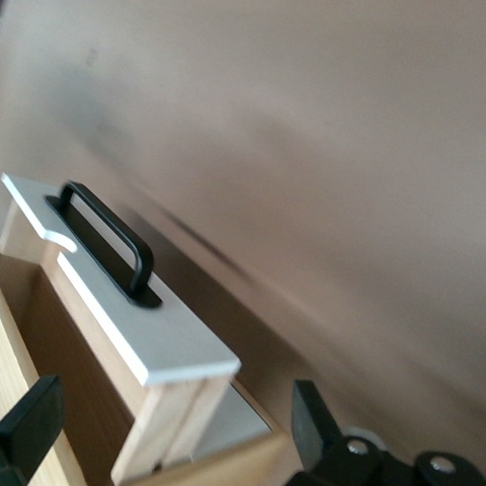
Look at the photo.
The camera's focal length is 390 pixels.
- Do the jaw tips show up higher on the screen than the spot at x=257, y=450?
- Yes.
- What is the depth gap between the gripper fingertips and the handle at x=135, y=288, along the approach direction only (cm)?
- About 12.0 cm, forward only.
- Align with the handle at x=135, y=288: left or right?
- For the handle at x=135, y=288, it's left.
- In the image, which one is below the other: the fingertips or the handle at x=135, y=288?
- The fingertips appear below the handle at x=135, y=288 in the image.
